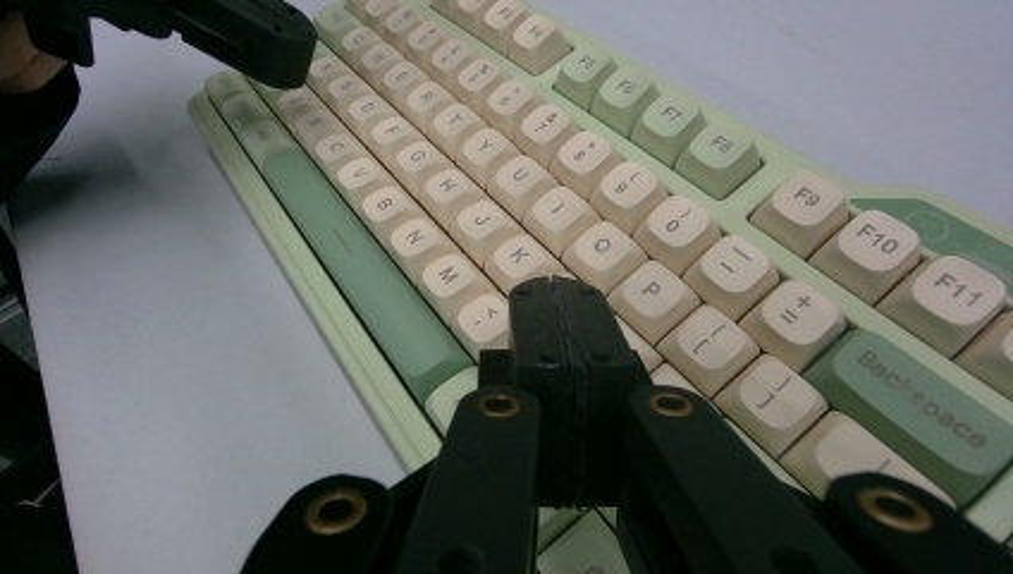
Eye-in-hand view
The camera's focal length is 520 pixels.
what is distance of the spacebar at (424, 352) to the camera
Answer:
around 5.5 inches
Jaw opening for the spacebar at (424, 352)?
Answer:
around 0.7 inches
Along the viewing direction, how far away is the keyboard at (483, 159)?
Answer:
around 6.7 inches
